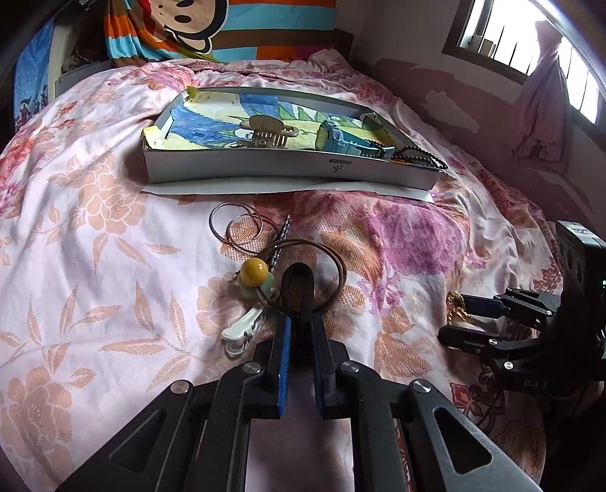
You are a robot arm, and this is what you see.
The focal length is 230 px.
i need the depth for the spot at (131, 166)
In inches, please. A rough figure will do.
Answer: 6
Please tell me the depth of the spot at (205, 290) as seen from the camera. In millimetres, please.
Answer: 144
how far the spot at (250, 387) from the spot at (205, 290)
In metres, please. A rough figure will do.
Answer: 0.09
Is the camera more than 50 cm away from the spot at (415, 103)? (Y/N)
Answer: Y.
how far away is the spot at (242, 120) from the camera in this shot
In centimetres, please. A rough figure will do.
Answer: 28
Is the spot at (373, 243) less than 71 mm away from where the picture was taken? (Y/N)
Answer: N.
